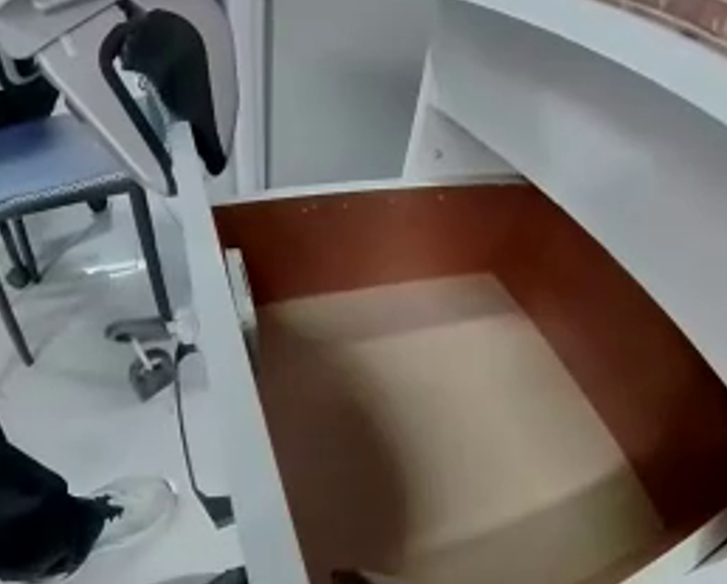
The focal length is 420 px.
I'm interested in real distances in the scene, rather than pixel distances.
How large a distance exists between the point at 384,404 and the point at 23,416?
0.870m

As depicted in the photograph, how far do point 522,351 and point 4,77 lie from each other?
1143 mm

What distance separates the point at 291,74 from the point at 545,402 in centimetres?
56.8

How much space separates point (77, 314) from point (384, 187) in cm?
96.1

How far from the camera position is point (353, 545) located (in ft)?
0.679

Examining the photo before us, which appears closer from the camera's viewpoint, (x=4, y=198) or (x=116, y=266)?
(x=4, y=198)

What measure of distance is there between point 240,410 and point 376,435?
0.171 m

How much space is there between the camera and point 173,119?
24.1 centimetres

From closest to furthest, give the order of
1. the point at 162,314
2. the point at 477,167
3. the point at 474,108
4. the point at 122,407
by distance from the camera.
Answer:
the point at 474,108 → the point at 477,167 → the point at 122,407 → the point at 162,314

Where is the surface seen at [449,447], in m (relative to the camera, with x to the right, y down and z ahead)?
(0.058, 0.099, 0.266)

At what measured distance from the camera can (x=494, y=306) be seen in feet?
1.185

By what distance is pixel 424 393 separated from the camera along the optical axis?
294 mm

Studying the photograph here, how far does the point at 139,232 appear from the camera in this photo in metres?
0.736

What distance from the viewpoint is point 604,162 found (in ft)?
0.619

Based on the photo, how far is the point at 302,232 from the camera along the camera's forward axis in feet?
0.998

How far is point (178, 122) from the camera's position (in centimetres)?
23.6

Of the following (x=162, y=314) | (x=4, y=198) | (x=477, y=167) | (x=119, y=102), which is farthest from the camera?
(x=162, y=314)

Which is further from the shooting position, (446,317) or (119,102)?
(446,317)

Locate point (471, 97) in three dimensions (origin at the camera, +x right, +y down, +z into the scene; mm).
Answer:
(70, -123, 266)

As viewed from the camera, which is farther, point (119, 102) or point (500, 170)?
point (500, 170)

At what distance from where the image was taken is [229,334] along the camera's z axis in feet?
0.404

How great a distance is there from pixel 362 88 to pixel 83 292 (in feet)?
2.802

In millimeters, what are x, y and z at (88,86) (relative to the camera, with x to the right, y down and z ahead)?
(-134, -110, 183)
